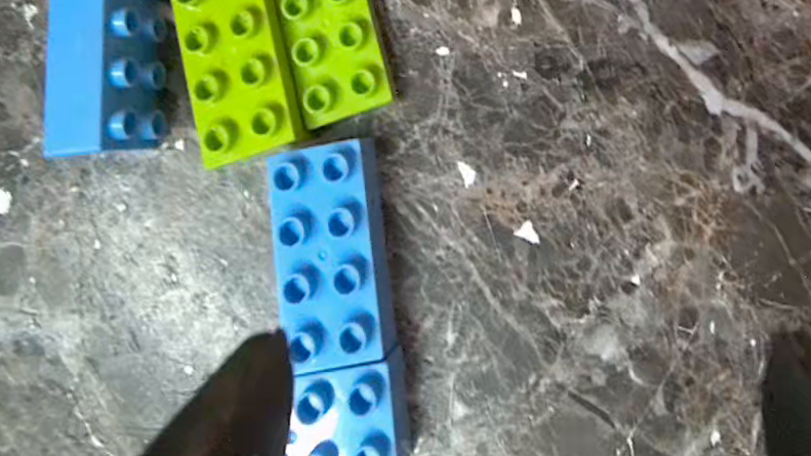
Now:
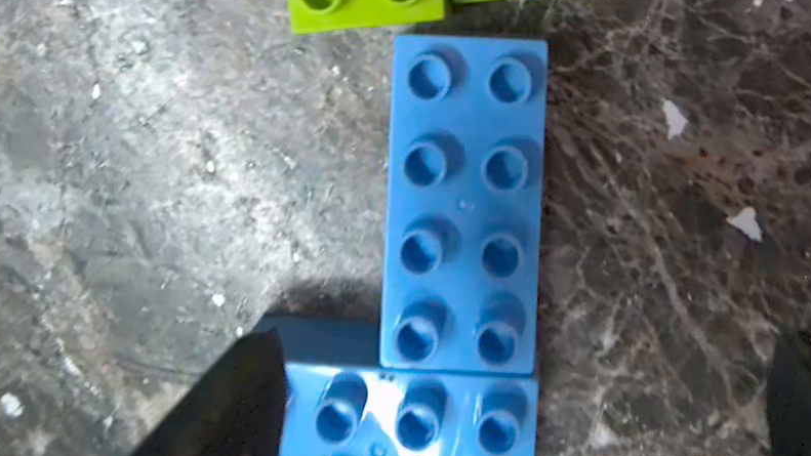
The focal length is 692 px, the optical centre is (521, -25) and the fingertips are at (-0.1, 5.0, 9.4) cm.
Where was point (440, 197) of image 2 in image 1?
[304, 251]
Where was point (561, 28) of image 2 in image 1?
[384, 131]
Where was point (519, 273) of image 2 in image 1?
[359, 289]
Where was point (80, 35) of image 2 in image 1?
[84, 209]
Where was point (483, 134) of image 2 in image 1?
[324, 204]
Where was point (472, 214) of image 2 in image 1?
[327, 258]
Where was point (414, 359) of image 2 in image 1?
[303, 363]
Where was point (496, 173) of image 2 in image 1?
[335, 227]
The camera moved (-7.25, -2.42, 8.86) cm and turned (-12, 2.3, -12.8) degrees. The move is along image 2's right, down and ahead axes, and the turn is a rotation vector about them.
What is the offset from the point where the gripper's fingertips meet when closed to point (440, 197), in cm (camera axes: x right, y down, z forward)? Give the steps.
Same point in image 1: (304, 251)
Lens distortion: small
Corrected for the turn = (304, 251) rotated by (12, -2.3, 12.8) degrees = (247, 43)
Shift in x = 247 - 440 = -193 px
Pixels from centre = 247 - 521 = -274 px
Depth = (focal length * move right - pixels from centre * move ahead) / shift = (692 * (-7.25) - (-274) * 8.86) / (-193) = (-5017 - (-2427.64)) / (-193) = -2589.36 / (-193) = 13.4 cm
Right of the camera: about -1.6 cm
Down from the camera: about 4.0 cm
From the fingertips = (right, down, depth) - fingertips = (-1.6, 4.0, 13.4) - (-0.1, 5.0, 9.4) = (-1.5, -1.0, 4.0) cm
Between the fingers? no
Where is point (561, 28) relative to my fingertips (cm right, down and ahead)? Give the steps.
Same point in image 1: (384, 131)
Lens distortion: small
Corrected for the turn = (384, 131) rotated by (12, -2.3, 12.8) degrees = (343, -51)
Shift in x = 343 - 561 = -218 px
Pixels from centre = 343 - 521 = -178 px
Depth = (focal length * move right - pixels from centre * move ahead) / shift = (692 * (-7.25) - (-178) * 8.86) / (-218) = (-5017 - (-1577.08)) / (-218) = -3439.92 / (-218) = 15.8 cm
Right of the camera = (x - centre x) * depth / focal length = (561 - 521) * 15.8 / 692 = 0.9 cm
Down from the camera = (y - centre y) * depth / focal length = (28 - (-25)) * 15.8 / 692 = 1.2 cm
From the fingertips = (right, down, depth) - fingertips = (0.9, 1.2, 15.8) - (-0.1, 5.0, 9.4) = (1.0, -3.8, 6.4) cm
Between the fingers? no
